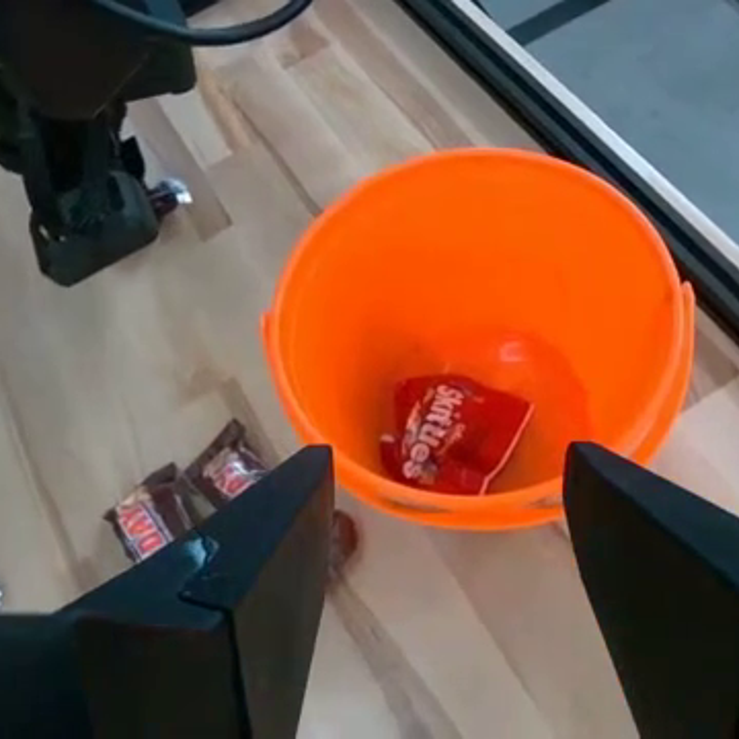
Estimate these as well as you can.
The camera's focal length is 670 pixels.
**Reading the picture upward from its lower edge, which comes last, the bright red square candy packet at pixel [458, 419] or the orange cup?
1: the orange cup
2: the bright red square candy packet**
1

**Rotating the picture 90 degrees counterclockwise, which would sit farther left, the orange cup or the bright red square candy packet at pixel [458, 419]?
1: the bright red square candy packet
2: the orange cup**
2

